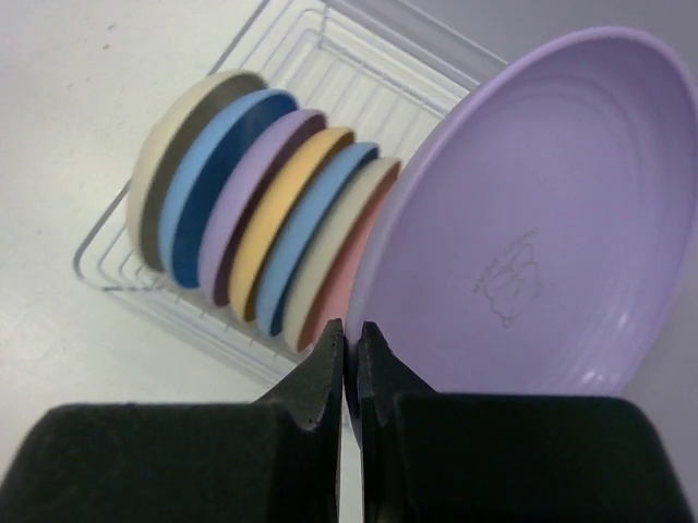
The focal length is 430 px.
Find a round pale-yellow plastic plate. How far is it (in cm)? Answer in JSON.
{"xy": [316, 153], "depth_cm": 30.9}
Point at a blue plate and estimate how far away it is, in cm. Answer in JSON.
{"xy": [204, 169], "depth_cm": 29.4}
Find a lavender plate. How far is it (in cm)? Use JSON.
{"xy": [525, 256], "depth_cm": 18.7}
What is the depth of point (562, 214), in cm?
18.7
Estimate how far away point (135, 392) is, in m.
0.439
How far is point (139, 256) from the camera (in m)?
0.324
